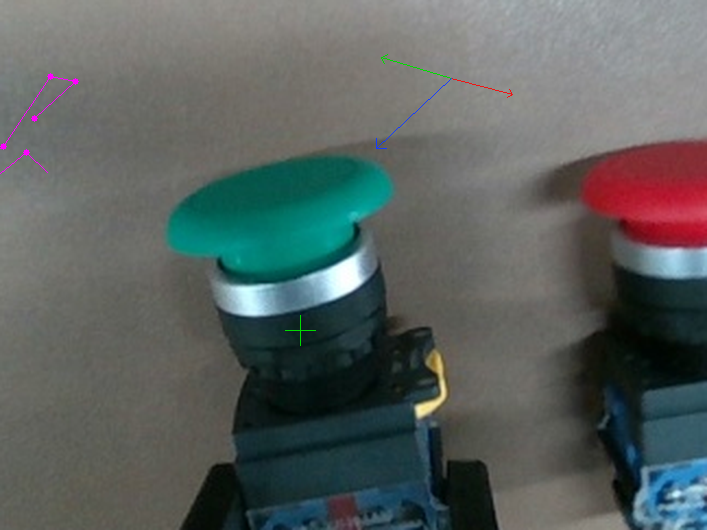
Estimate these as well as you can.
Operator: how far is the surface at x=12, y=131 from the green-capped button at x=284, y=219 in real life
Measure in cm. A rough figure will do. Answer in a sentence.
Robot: They're about 6 cm apart.
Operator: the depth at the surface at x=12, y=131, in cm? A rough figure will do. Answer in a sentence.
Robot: The surface at x=12, y=131 sits about 17 cm away.
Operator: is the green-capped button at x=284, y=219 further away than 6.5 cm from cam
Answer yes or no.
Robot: yes
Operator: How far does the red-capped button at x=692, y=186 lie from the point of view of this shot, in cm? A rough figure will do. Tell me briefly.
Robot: Depth: 14 cm.
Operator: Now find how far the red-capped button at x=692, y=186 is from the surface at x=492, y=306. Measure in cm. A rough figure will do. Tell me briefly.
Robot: Approximately 5 cm.
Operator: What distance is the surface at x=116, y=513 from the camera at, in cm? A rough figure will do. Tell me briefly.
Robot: Estimated at 19 cm.
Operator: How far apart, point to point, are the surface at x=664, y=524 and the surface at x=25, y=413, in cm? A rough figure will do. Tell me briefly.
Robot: Around 13 cm.
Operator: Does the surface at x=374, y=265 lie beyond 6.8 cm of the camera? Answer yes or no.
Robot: yes
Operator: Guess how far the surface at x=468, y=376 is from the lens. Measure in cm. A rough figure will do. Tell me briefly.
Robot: Looks like 18 cm.
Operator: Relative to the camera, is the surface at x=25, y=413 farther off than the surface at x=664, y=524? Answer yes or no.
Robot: yes
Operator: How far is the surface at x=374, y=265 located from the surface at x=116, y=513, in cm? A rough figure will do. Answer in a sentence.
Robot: It comes to 9 cm.
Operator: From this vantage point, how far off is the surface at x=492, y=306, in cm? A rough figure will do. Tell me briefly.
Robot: About 18 cm from the camera.
